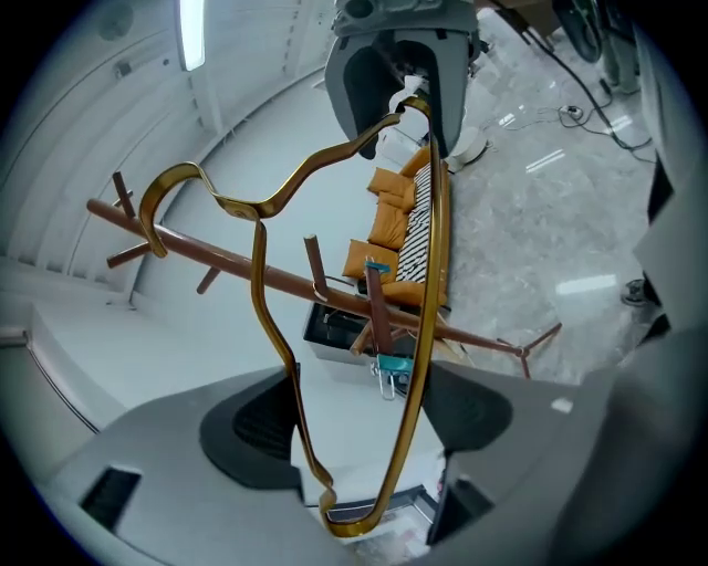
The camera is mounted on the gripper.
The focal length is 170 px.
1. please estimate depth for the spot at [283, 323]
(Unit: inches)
I'd say 53.6 in.
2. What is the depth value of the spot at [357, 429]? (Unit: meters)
Around 0.928 m.
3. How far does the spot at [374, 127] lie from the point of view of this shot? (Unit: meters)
Around 0.098 m.
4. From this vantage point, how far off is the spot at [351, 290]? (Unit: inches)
I'd say 63.9 in.
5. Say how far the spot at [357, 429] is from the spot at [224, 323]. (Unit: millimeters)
I get 1338 mm.
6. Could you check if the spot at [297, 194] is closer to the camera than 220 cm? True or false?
True
